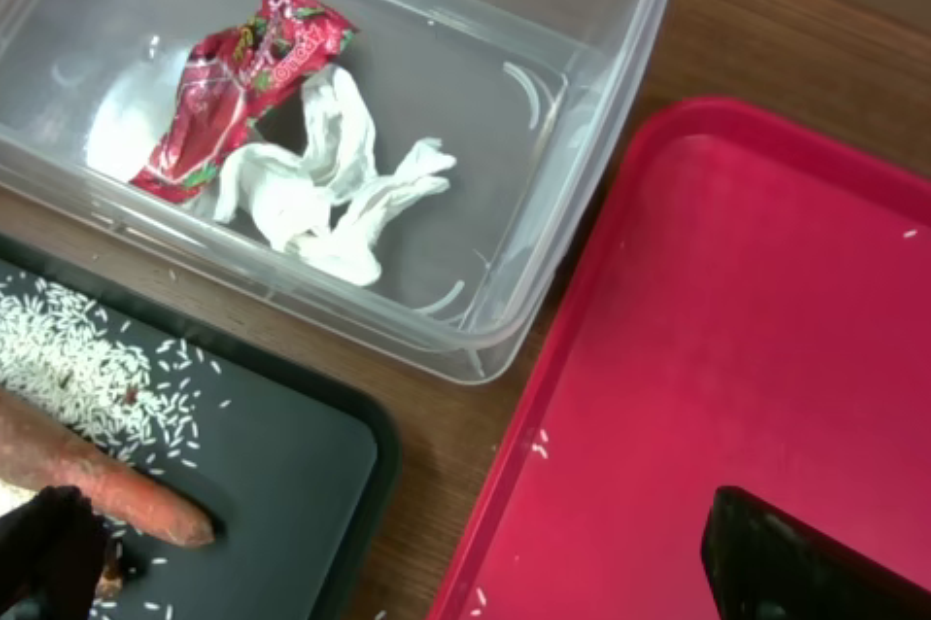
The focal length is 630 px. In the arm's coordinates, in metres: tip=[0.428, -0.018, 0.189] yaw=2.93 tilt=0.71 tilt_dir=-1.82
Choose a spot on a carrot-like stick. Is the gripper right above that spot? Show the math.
Carrot-like stick: pixel (51, 455)
Where the gripper would land: (386, 482)
Offset right in the picture ≈ -0.137 m
Offset up in the picture ≈ 0.009 m
Picture right, in the arm's axes = (cos(yaw), sin(yaw)) = (cos(2.93), sin(2.93)) = (-0.978, 0.210)
Picture up, in the arm's axes = (-sin(yaw), cos(yaw)) = (-0.210, -0.978)
Move = offset right × picture right + offset up × picture up = -0.137 × (-0.978, 0.210) + 0.009 × (-0.210, -0.978) = (0.132, -0.038) m
New position = tip + move = (0.428, -0.018) + (0.132, -0.038) = (0.560, -0.056) m
Length of the move = √(0.132² + (-0.038)²) = 0.137 m
Lined up (within 0.02 m)? 0.137 ≥ 0.02, so no
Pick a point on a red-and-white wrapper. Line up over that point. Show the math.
Red-and-white wrapper: pixel (238, 82)
Where the gripper would land: (386, 482)
Offset right in the picture ≈ -0.072 m
Offset up in the picture ≈ 0.178 m
Picture right, in the arm's axes = (cos(yaw), sin(yaw)) = (cos(2.93), sin(2.93)) = (-0.978, 0.210)
Picture up, in the arm's axes = (-sin(yaw), cos(yaw)) = (-0.210, -0.978)
Move = offset right × picture right + offset up × picture up = -0.072 × (-0.978, 0.210) + 0.178 × (-0.210, -0.978) = (0.033, -0.189) m
New position = tip + move = (0.428, -0.018) + (0.033, -0.189) = (0.461, -0.207) m
Length of the move = √(0.033² + (-0.189)²) = 0.192 m
Lined up already (within 0.02 m)? 0.192 ≥ 0.02, so no
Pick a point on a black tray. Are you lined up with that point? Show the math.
Black tray: pixel (286, 473)
Where the gripper would land: (386, 482)
Offset right in the picture ≈ -0.045 m
Offset up in the picture ≈ 0.004 m
Picture right, in the arm's axes = (cos(yaw), sin(yaw)) = (cos(2.93), sin(2.93)) = (-0.978, 0.210)
Picture up, in the arm's axes = (-sin(yaw), cos(yaw)) = (-0.210, -0.978)
Move = offset right × picture right + offset up × picture up = -0.045 × (-0.978, 0.210) + 0.004 × (-0.210, -0.978) = (0.043, -0.013) m
New position = tip + move = (0.428, -0.018) + (0.043, -0.013) = (0.471, -0.031) m
Length of the move = √(0.043² + (-0.013)²) = 0.045 m
Lined up (within 0.02 m)? 0.045 ≥ 0.02, so no
